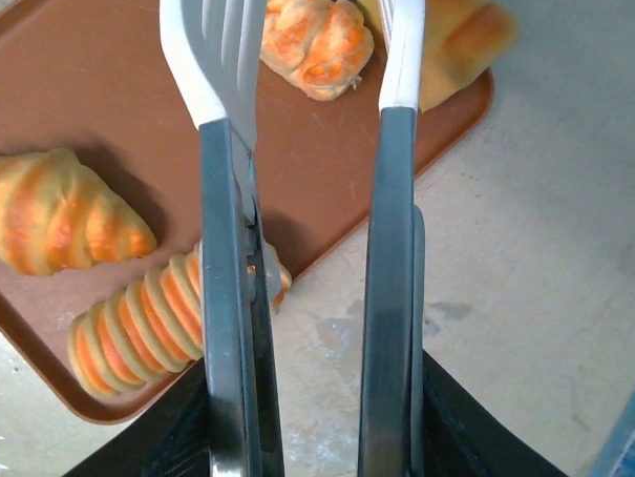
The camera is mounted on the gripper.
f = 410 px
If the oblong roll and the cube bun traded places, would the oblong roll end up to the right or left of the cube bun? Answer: right
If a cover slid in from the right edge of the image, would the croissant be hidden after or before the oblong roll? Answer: after
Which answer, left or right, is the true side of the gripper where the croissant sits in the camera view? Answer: left
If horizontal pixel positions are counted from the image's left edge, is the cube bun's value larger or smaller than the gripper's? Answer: larger
